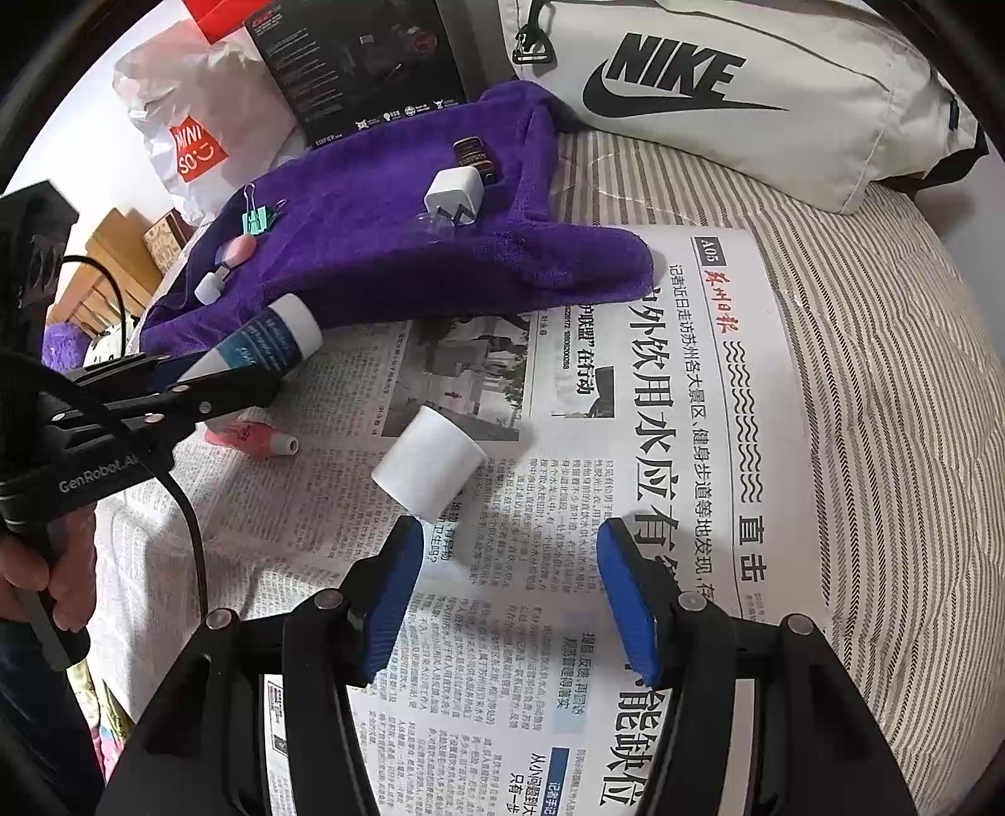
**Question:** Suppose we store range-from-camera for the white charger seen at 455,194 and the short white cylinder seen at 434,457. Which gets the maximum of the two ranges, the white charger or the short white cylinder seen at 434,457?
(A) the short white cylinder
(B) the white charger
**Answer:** (B)

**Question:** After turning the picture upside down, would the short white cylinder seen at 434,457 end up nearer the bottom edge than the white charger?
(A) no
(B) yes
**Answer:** (A)

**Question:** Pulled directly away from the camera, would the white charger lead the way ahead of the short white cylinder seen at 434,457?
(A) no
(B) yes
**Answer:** (B)

